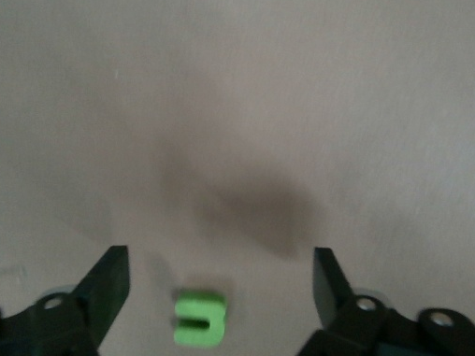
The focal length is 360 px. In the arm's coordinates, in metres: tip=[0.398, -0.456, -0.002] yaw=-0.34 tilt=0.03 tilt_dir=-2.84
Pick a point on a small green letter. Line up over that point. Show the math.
Small green letter: pixel (199, 320)
Where the gripper would land: (220, 270)
Offset right in the picture ≈ -0.010 m
Offset up in the picture ≈ -0.025 m
Picture right, in the arm's axes = (cos(yaw), sin(yaw)) = (cos(-0.34), sin(-0.34)) = (0.943, -0.333)
Picture up, in the arm's axes = (-sin(yaw), cos(yaw)) = (0.333, 0.943)
Move = offset right · picture right + offset up · picture up = -0.010 · (0.943, -0.333) + (-0.025) · (0.333, 0.943) = (-0.018, -0.020) m
New position = tip + move = (0.398, -0.456) + (-0.018, -0.020) = (0.380, -0.476) m
Distance to move = √((-0.018)² + (-0.020)²) = 0.027 m
Lined up to begin with (within 0.02 m)? 0.027 ≥ 0.02, so no
